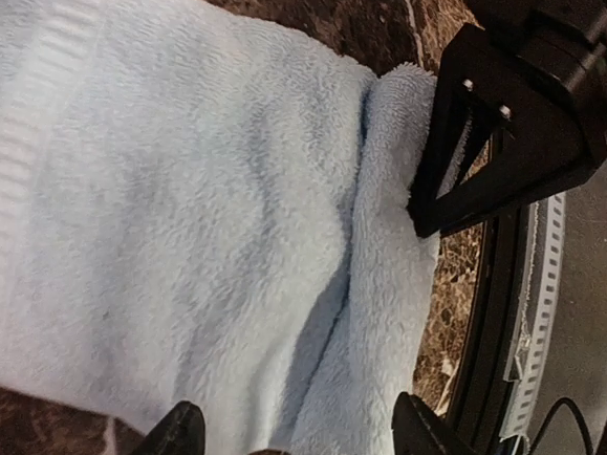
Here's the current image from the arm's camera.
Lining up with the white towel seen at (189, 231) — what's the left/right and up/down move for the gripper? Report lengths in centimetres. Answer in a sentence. The horizontal and vertical correction to target the white towel seen at (189, 231) is 3.7cm left and 3.7cm up.
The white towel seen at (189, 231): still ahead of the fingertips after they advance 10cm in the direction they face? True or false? false
